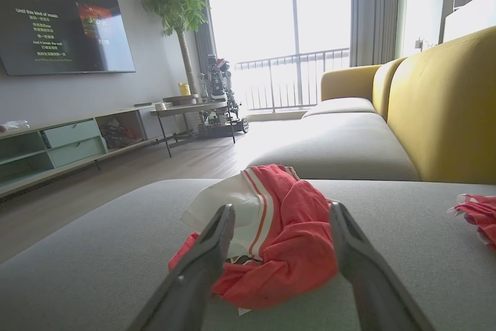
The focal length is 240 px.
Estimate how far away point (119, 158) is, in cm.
263.3
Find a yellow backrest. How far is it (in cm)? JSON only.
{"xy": [486, 103], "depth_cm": 51.5}
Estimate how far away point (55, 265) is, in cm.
36.7
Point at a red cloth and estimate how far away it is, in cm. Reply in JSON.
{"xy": [255, 285], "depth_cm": 22.6}
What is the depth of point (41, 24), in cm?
187.0
